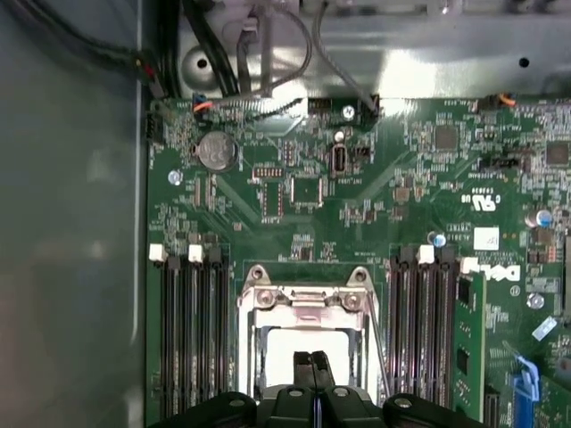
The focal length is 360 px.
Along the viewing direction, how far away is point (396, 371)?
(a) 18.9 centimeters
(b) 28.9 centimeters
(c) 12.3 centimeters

(a)

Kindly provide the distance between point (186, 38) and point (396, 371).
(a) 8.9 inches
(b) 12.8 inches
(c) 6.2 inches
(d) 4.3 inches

(a)

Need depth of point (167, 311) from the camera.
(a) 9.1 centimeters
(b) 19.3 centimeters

(b)

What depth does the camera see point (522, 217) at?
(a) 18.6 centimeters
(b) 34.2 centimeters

(a)

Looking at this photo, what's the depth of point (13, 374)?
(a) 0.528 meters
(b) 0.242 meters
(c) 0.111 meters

(c)

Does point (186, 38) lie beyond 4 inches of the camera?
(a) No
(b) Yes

(b)

